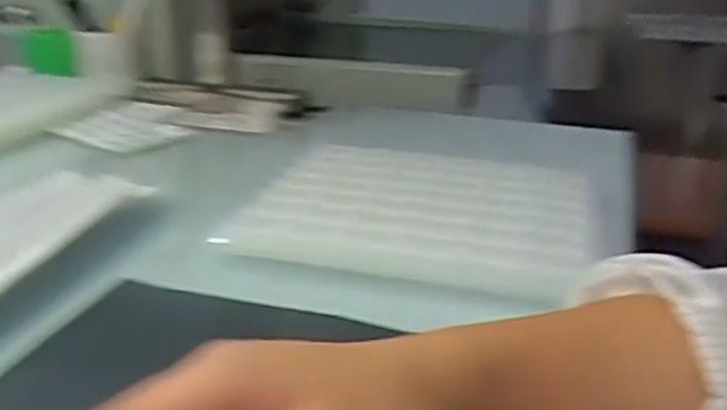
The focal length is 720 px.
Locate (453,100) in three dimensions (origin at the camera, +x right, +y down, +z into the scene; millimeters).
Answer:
(142, -165, 1148)

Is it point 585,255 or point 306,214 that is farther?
point 306,214

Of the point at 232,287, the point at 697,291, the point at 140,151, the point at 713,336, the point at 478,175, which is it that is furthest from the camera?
the point at 140,151

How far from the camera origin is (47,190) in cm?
64.3

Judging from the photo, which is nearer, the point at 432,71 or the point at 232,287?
the point at 232,287

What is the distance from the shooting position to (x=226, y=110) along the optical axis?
101.5cm

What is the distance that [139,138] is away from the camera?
2.764 feet

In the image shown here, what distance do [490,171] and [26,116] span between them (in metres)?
0.603

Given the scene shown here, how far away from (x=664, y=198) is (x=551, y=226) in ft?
3.561

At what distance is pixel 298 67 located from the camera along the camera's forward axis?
1.244 metres

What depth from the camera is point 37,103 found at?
0.929m

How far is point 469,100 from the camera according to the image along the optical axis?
3.844 feet

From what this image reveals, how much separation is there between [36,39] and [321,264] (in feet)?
2.852

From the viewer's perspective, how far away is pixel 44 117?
914 mm

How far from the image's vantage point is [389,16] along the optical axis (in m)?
1.983

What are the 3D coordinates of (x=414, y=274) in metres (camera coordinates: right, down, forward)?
(0.035, 0.047, 0.495)

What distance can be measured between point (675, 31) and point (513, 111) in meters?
0.309

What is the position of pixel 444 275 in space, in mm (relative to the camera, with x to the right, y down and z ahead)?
(55, 47, 488)

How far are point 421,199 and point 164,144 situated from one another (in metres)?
0.371

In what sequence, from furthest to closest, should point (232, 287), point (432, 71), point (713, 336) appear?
point (432, 71) > point (232, 287) > point (713, 336)

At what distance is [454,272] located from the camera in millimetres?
487

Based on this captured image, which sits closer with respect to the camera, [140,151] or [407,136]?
[140,151]

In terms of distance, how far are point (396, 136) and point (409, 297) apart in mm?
580
